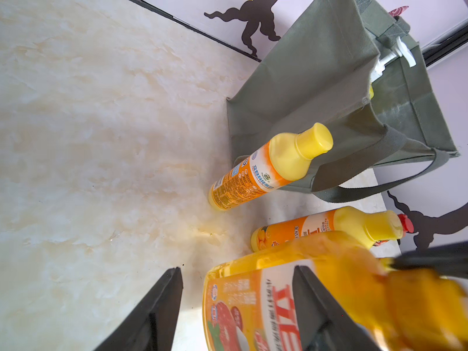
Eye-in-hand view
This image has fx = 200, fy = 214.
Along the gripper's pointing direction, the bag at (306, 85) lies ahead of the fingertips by eleven inches.
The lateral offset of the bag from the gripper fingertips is five inches to the right.
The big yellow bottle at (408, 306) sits three inches from the gripper's fingertips.
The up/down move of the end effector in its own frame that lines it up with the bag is two inches up.
